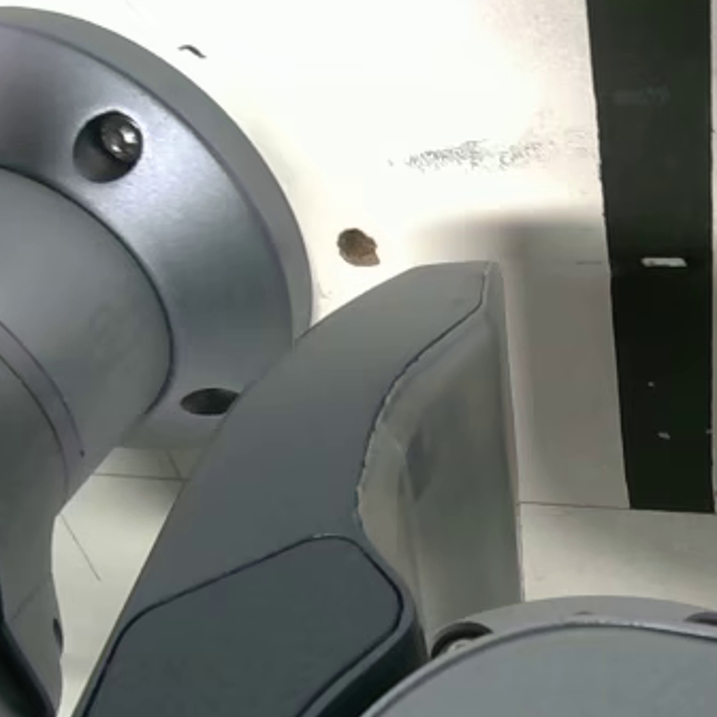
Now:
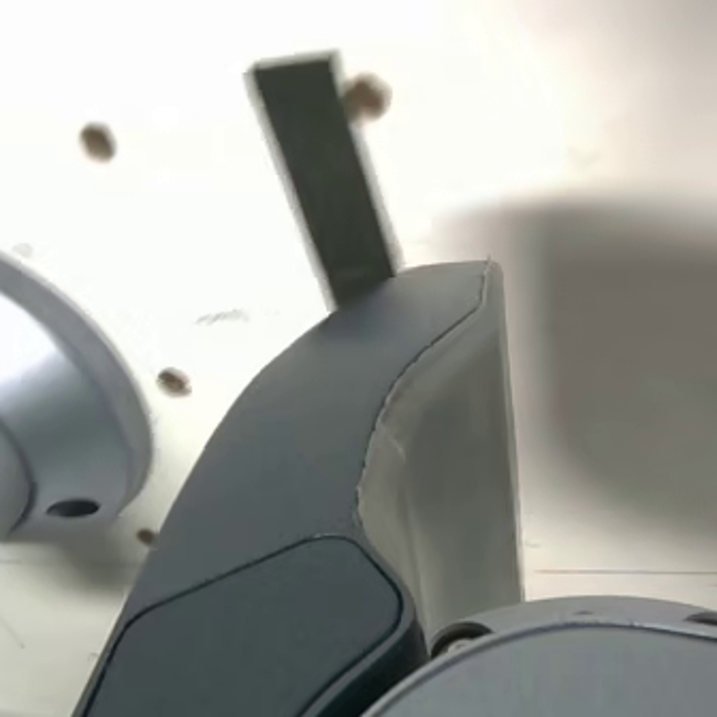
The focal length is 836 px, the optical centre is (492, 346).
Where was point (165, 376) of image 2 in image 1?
[348, 239]
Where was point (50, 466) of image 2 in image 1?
[196, 339]
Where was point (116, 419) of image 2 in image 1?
[283, 288]
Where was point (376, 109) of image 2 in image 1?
out of view
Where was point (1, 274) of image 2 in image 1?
[162, 84]
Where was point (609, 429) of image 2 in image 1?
out of view
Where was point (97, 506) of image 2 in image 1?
[231, 403]
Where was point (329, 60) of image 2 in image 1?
out of view
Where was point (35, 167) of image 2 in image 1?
out of view
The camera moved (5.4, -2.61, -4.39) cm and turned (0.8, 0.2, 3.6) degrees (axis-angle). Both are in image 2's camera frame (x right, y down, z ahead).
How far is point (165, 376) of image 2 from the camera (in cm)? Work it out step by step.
Match in image 1: (348, 239)
Lens distortion: small
Without the rotation = (348, 239) rotated by (-0.8, -0.2, -3.6) degrees = (339, 260)
Parallax in x = 339 - 165 = 174 px
Pixels from centre = 339 - 492 = -153 px
Depth = (focal length * move right - pixels from centre * move ahead) / parallax = (836 * 5.4 - (-153) * (-4.39)) / 174 = (4514.4 - 671.67) / 174 = 3842.73 / 174 = 22.1 cm
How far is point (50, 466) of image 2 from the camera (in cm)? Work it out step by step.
Match in image 1: (196, 339)
Lens distortion: small
Without the rotation = (196, 339) rotated by (-0.8, -0.2, -3.6) degrees = (193, 369)
Parallax in x = 193 - 50 = 143 px
Pixels from centre = 193 - 492 = -299 px
Depth = (focal length * move right - pixels from centre * move ahead) / parallax = (836 * 5.4 - (-299) * (-4.39)) / 143 = (4514.4 - 1312.61) / 143 = 3201.79 / 143 = 22.4 cm
